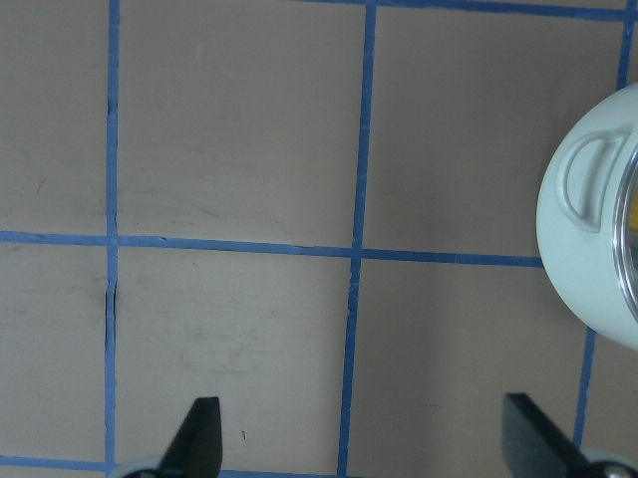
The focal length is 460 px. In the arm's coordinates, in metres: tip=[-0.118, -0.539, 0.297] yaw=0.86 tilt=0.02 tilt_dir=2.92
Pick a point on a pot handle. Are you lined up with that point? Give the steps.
Pot handle: pixel (612, 139)
Where the gripper would land: (337, 271)
Error right in the image: about 0.201 m
Error up in the image: about 0.112 m
Image right, in the arm's axes = (cos(yaw), sin(yaw)) = (cos(0.86), sin(0.86)) = (0.652, 0.758)
Image up, in the arm's axes = (-sin(yaw), cos(yaw)) = (-0.758, 0.652)
Move = error right * image right + error up * image up = 0.201 * (0.652, 0.758) + 0.112 * (-0.758, 0.652) = (0.046, 0.225) m
New position = tip + move = (-0.118, -0.539) + (0.046, 0.225) = (-0.072, -0.314) m
Distance to move = sqrt(0.046^2 + 0.225^2) = 0.230 m
Lined up (within 0.02 m)? 0.230 >= 0.02, so no
